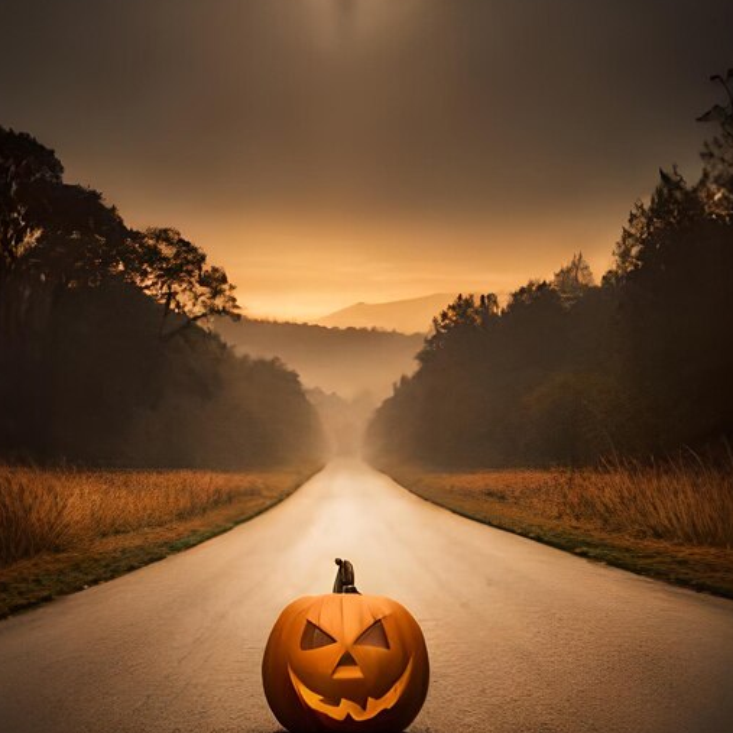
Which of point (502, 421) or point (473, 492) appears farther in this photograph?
point (502, 421)

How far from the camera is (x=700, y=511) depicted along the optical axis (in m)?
17.4

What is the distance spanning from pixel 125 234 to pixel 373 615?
47.1m

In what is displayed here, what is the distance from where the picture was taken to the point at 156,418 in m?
58.5

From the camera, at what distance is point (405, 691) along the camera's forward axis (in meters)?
5.23

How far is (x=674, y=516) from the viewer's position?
18121 millimetres

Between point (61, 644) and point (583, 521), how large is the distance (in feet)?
55.7

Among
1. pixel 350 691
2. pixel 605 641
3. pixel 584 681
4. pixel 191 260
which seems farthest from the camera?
pixel 191 260

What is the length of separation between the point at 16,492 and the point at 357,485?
110ft

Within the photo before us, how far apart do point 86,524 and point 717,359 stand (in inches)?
1208

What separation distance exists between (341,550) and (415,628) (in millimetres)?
11503

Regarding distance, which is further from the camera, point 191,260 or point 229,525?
point 191,260

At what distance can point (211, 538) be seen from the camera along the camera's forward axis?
63.7 feet

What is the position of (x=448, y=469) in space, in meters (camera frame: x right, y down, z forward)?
(7.23, 9.05, 70.55)

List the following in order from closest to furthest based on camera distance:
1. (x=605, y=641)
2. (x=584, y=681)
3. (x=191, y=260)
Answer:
1. (x=584, y=681)
2. (x=605, y=641)
3. (x=191, y=260)

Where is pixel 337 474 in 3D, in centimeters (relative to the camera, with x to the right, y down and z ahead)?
(-244, 914, 6719)

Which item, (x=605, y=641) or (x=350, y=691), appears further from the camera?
(x=605, y=641)

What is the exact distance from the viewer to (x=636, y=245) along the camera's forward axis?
211 ft

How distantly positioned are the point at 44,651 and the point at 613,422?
4121 cm

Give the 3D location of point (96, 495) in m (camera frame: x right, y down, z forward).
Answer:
(-7.05, 3.36, 20.63)

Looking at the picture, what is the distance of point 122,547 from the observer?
17.1 meters

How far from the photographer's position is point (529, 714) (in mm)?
6008

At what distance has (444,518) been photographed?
2468 centimetres
